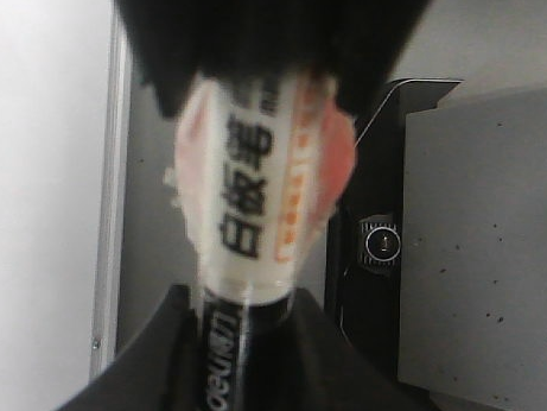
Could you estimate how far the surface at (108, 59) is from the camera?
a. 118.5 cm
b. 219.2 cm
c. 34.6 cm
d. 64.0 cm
c
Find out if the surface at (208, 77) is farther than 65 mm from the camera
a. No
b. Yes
b
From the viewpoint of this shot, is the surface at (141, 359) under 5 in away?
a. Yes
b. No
a
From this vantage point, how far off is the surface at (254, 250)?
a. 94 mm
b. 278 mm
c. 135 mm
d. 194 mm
a
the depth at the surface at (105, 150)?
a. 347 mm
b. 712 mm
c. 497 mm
a
